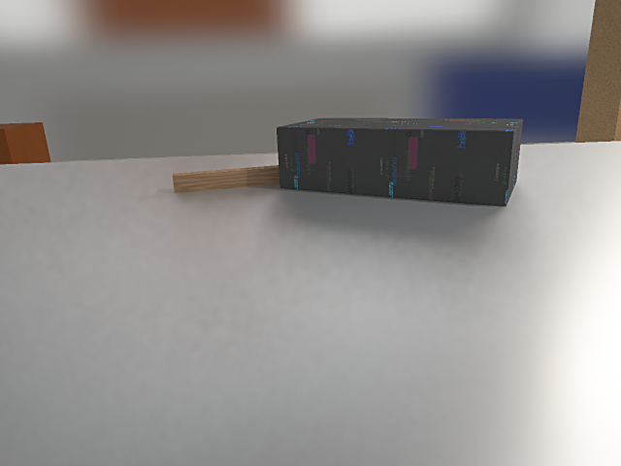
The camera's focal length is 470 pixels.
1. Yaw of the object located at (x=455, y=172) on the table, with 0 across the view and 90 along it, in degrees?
~27°
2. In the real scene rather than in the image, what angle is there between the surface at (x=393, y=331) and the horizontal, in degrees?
~0°
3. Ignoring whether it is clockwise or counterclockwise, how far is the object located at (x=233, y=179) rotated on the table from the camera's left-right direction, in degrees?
~14°
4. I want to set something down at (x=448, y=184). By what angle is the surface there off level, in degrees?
~90°
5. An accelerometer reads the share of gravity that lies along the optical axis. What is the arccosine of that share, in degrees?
~72°
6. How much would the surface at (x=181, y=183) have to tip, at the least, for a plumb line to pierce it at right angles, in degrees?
~90°
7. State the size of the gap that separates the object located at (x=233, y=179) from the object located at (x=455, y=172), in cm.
~0.5 cm
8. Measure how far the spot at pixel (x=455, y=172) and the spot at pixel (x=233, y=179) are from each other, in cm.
~23.0 cm
